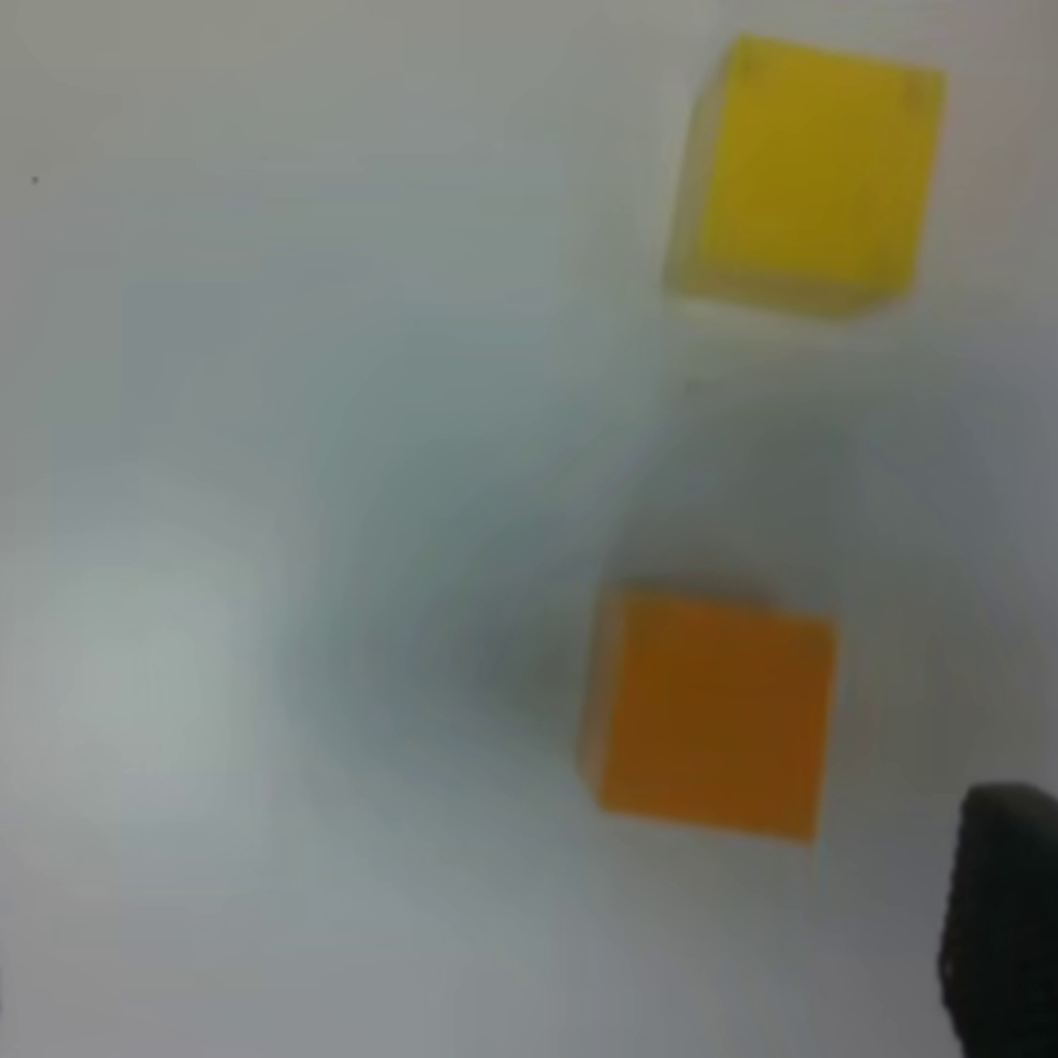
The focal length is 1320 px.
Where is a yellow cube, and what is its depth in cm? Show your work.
Pixel: (812, 144)
Edges: (784, 310), (828, 51)
Apparent span = √((828 − 784)² + (310 − 51)²) = 263 px
Real span ≈ 5.0 cm
Depth = focal length × real span / apparent span = 1320 × 5.0 / 263 = 25.1 cm
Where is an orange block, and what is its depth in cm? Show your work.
Pixel: (708, 693)
Edges: (693, 820), (725, 602)
Apparent span = √((725 − 693)² + (820 − 602)²) = 220 px
Real span ≈ 4.1 cm
Depth = focal length × real span / apparent span = 1320 × 4.1 / 220 = 24.6 cm
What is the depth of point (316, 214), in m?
0.29
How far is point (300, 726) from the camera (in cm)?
28.3
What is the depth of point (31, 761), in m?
0.28
